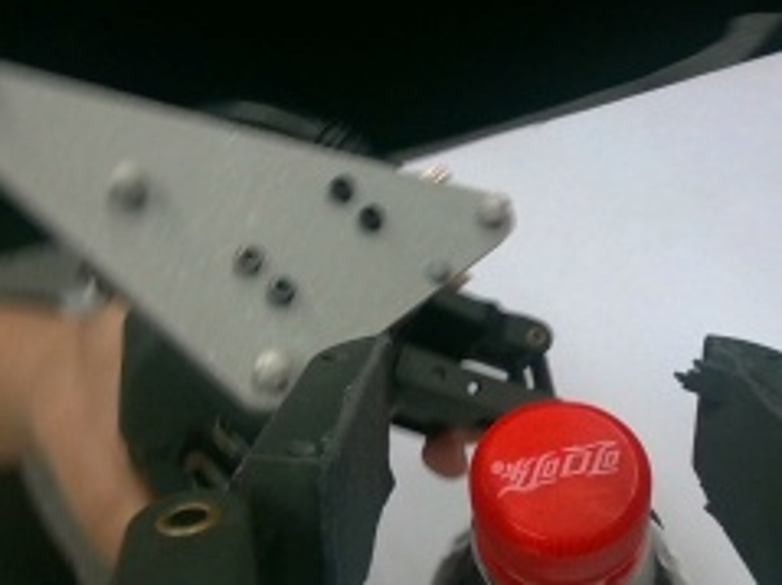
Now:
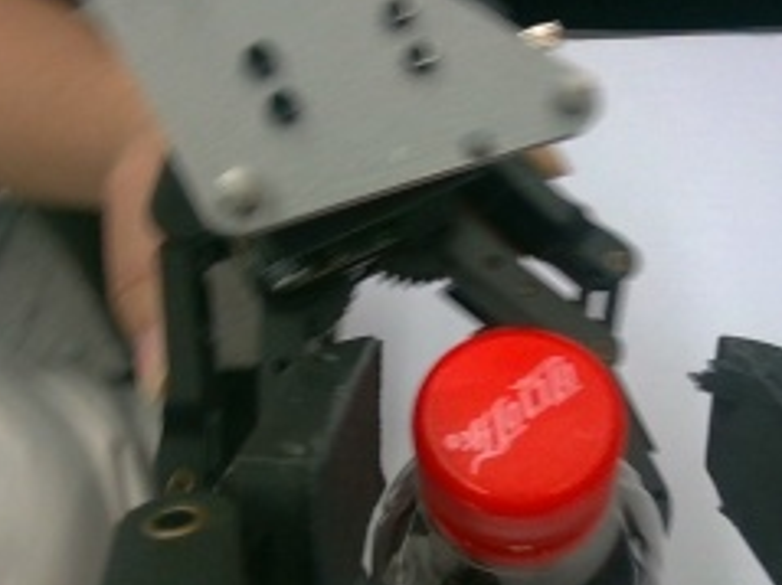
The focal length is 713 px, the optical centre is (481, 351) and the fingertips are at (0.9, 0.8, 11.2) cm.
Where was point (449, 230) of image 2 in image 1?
[393, 359]
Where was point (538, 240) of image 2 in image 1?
[463, 342]
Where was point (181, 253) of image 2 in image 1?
[169, 458]
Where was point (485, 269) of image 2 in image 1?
[437, 380]
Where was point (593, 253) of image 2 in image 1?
[515, 336]
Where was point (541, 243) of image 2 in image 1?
[466, 344]
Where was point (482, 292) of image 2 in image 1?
[436, 403]
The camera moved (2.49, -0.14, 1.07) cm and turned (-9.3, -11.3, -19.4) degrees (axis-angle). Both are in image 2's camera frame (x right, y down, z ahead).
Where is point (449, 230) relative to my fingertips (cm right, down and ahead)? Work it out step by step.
Match in image 1: (393, 359)
Lens distortion: small
With the camera's turn undone = (393, 359) rotated by (9.3, 11.3, 19.4) degrees = (554, 238)
Disparity in x = 554 − 449 = 105 px
Pixels from centre = 554 − 481 = 73 px
Depth = (focal length × move right − pixels from centre × move ahead) / disparity = (713 × 2.49 − 73 × 1.07) / 105 = (1775.37 − 78.11) / 105 = 1697.26 / 105 = 16.2 cm
Right of the camera = (x − centre x) × depth / focal length = (449 − 481) × 16.2 / 713 = -0.7 cm
Down from the camera = (y − centre y) × depth / focal length = (230 − 351) × 16.2 / 713 = -2.7 cm
Offset = (right, down, depth) − fingertips = (-0.7, -2.7, 16.2) − (0.9, 0.8, 11.2) = (-1.6, -3.5, 5.0) cm
Would closing now pinch that exact spot? no
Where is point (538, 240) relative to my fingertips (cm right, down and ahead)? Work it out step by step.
Match in image 1: (463, 342)
Lens distortion: small
With the camera's turn undone = (463, 342) rotated by (9.3, 11.3, 19.4) degrees = (627, 244)
Disparity in x = 627 − 538 = 89 px
Pixels from centre = 627 − 481 = 146 px
Depth = (focal length × move right − pixels from centre × move ahead) / disparity = (713 × 2.49 − 146 × 1.07) / 89 = (1775.37 − 156.22) / 89 = 1619.15 / 89 = 18.2 cm
Right of the camera = (x − centre x) × depth / focal length = (538 − 481) × 18.2 / 713 = 1.5 cm
Down from the camera = (y − centre y) × depth / focal length = (240 − 351) × 18.2 / 713 = -2.8 cm
Offset = (right, down, depth) − fingertips = (1.5, -2.8, 18.2) − (0.9, 0.8, 11.2) = (0.6, -3.6, 7.0) cm
Would closing now pinch that exact spot? no
